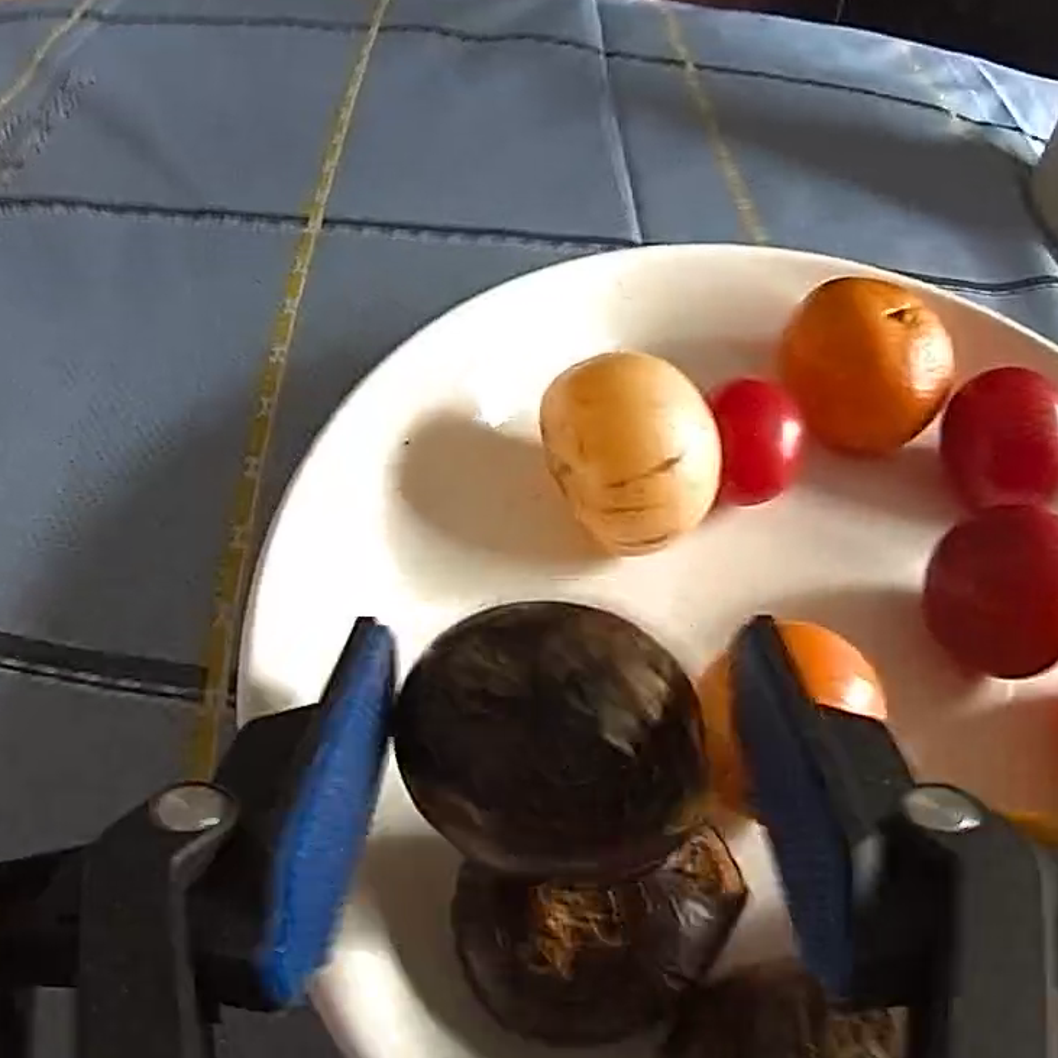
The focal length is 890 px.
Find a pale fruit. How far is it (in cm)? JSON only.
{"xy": [627, 426], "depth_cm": 17.3}
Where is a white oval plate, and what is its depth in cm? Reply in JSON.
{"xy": [417, 510], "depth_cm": 18.2}
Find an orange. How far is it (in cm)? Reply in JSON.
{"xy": [867, 353], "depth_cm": 20.9}
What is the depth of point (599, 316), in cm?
22.1
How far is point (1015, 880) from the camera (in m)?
0.064
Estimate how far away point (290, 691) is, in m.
0.132
